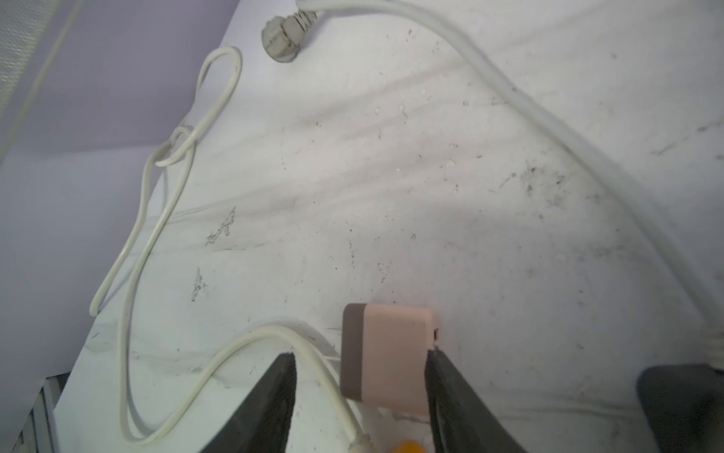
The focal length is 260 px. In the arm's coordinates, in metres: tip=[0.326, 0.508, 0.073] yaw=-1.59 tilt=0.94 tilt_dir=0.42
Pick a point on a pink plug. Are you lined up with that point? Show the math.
Pink plug: at (387, 357)
Where the gripper would land if it went straight down: (384, 355)
Gap right in the picture ≈ 0.002 m
Gap up in the picture ≈ 0.000 m
Picture right, in the arm's axes = (cos(yaw), sin(yaw)) = (cos(-1.59), sin(-1.59)) = (-0.019, -1.000)
Picture up, in the arm's axes = (-sin(yaw), cos(yaw)) = (1.000, -0.019)
Move = gap right × picture right + gap up × picture up = 0.002 × (-0.019, -1.000) + 0.000 × (1.000, -0.019) = (0.000, -0.002) m
Goal = tip + move = (0.326, 0.508) + (0.000, -0.002) = (0.326, 0.506) m
Length of the move = √(0.000² + (-0.002)²) = 0.002 m
Lined up (within 0.02 m)? 0.002 < 0.02, so yes
